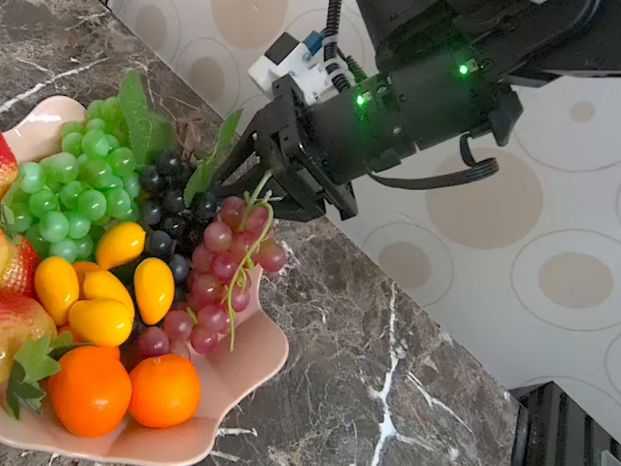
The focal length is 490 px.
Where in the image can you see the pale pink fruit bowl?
(160, 450)

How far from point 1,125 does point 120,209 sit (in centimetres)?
16.5

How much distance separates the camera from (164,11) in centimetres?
63.1

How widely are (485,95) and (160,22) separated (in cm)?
48.8

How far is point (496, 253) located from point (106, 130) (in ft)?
1.435

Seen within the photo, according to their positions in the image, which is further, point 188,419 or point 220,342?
point 220,342

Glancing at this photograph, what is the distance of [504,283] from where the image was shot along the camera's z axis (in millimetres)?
608

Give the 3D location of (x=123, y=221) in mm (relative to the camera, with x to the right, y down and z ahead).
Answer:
(-124, -7, 305)

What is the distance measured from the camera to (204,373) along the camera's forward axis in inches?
11.87

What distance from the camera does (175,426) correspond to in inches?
10.03

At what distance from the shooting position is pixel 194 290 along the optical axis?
311 mm

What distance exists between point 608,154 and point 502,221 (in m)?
0.102

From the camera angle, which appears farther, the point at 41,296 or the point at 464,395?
the point at 464,395

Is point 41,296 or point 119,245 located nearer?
point 41,296

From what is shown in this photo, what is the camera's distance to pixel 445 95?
31.0 centimetres

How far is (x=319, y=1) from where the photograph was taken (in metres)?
0.563

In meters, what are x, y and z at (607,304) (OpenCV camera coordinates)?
(0.274, 0.064, 0.580)

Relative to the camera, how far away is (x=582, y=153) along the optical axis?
53.9cm
